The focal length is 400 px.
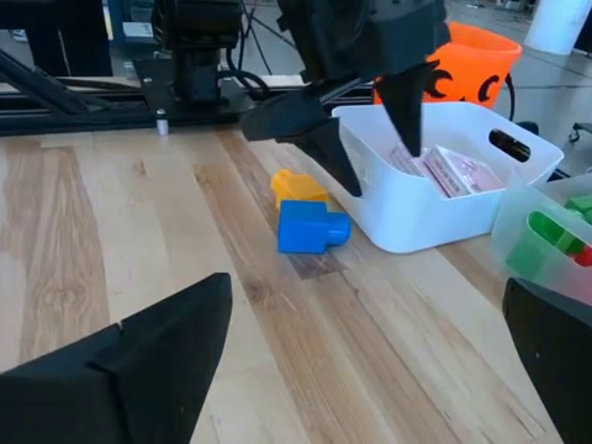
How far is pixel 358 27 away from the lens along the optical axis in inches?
9.86

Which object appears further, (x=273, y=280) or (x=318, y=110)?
(x=273, y=280)

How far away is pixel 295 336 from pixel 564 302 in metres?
0.201

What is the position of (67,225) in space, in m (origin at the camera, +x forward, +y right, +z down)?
(0.335, -0.181, 0.003)

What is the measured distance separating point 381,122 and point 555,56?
5.993 meters

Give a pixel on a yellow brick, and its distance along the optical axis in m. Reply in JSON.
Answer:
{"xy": [299, 186], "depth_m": 0.364}

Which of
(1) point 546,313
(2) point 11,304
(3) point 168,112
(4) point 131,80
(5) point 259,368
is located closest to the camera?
(1) point 546,313

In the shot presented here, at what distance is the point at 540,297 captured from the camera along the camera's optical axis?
8.6 centimetres

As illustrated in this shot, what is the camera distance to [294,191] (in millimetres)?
361

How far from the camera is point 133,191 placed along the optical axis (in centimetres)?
38.2

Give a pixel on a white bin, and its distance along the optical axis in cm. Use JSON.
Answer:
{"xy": [418, 216], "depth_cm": 32.0}

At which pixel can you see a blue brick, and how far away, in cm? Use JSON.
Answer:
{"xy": [311, 228], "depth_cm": 31.8}

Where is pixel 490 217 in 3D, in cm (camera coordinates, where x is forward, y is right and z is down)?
(35.6, 18.0, -0.4)

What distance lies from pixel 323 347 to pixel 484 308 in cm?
13.4

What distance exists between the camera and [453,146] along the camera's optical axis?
47.0cm

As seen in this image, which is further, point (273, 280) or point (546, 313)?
point (273, 280)

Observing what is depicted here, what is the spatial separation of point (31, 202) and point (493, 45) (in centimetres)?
54.0

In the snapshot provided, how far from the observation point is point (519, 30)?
5.283m

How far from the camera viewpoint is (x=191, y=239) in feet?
1.097

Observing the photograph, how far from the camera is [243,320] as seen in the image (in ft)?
0.896
